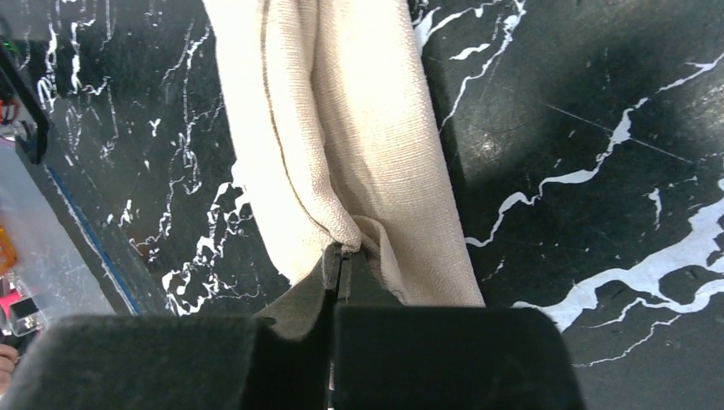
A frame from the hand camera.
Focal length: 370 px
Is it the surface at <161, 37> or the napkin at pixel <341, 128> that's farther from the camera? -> The surface at <161, 37>.
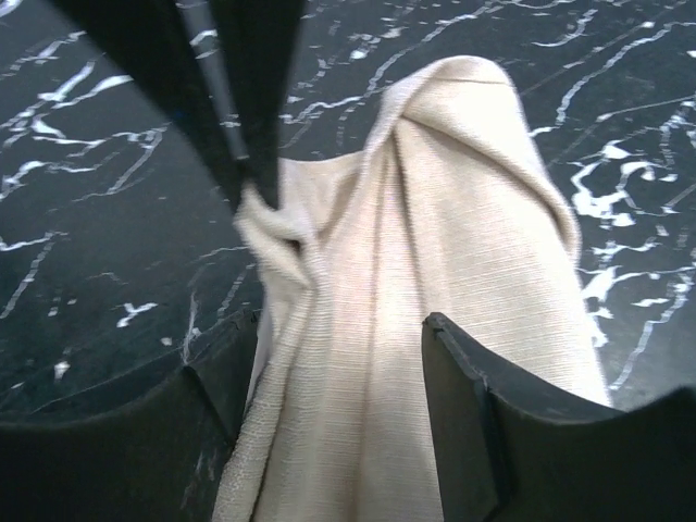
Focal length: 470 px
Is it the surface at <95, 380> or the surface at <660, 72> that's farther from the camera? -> The surface at <660, 72>.
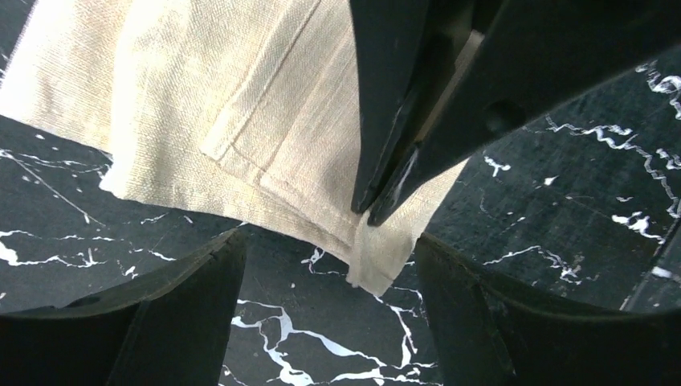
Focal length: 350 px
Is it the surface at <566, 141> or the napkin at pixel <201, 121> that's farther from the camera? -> The surface at <566, 141>.
